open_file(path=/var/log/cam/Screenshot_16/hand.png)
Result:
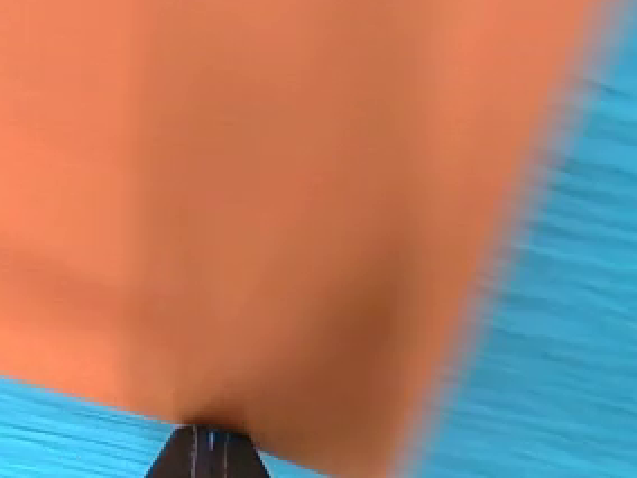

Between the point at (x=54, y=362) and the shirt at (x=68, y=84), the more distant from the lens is the point at (x=54, y=362).
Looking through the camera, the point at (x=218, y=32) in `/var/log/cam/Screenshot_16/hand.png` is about 5 inches away.
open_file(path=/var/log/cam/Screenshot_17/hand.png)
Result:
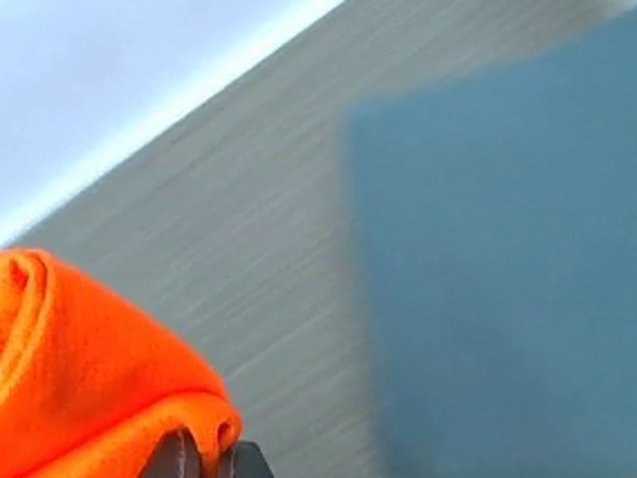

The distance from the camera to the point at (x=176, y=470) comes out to 5 inches.
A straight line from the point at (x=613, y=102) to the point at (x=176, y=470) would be 13 inches long.
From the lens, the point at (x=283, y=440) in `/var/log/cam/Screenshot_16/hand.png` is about 6 inches away.
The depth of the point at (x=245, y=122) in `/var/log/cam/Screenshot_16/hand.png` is 5 inches.
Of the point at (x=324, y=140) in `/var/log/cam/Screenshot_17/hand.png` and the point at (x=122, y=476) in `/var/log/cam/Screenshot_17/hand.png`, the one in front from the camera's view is the point at (x=122, y=476) in `/var/log/cam/Screenshot_17/hand.png`.
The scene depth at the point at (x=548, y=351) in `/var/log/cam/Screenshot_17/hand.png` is 14 inches.
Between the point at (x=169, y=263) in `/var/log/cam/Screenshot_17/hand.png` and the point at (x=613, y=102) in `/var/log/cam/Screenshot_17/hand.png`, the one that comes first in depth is the point at (x=613, y=102) in `/var/log/cam/Screenshot_17/hand.png`.
